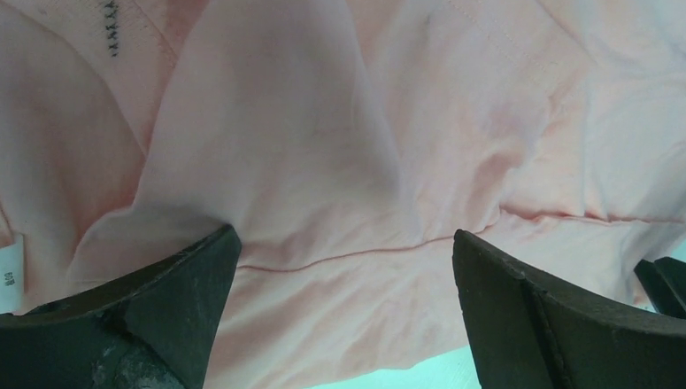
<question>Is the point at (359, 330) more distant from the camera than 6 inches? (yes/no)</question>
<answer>yes</answer>
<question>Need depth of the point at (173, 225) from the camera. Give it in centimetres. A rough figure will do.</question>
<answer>13</answer>
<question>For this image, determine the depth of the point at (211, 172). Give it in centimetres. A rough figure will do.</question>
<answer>13</answer>
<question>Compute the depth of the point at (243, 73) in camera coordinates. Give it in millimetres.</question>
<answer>122</answer>
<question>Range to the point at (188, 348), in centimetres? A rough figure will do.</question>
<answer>10</answer>
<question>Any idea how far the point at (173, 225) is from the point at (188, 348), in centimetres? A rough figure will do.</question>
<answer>5</answer>
